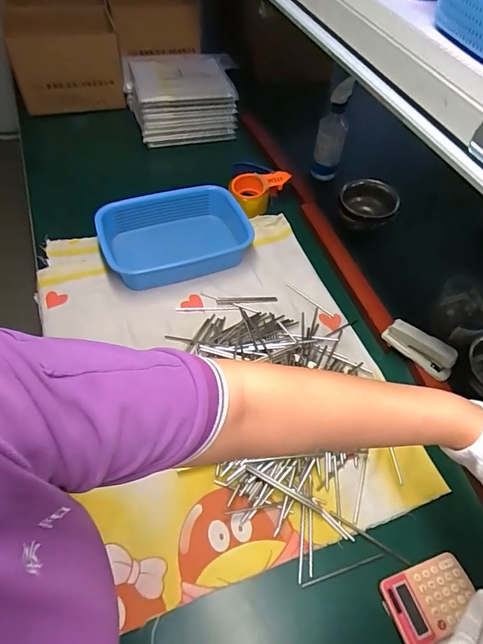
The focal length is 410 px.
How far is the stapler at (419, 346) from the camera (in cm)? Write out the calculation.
Edge pixels: (389, 325), (451, 372)
True span ≈ 13.6 cm
Span in pixels = sqrt((451 - 389)^2 + (372 - 325)^2) = 78 px
Depth = focal length * true span / span in pixels = 410 * 13.6 / 78 = 71.5 cm
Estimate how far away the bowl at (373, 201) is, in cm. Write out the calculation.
Edge pixels: (338, 204), (400, 204)
True span ≈ 13.9 cm
Span in pixels = 400 - 338 = 62 px
Depth = focal length * true span / span in pixels = 410 * 13.9 / 62 = 91.9 cm
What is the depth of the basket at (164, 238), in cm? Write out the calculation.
Edge pixels: (101, 253), (250, 222)
True span ≈ 31.3 cm
Span in pixels = sqrt((250 - 101)^2 + (253 - 222)^2) = 152 px
Depth = focal length * true span / span in pixels = 410 * 31.3 / 152 = 84.4 cm
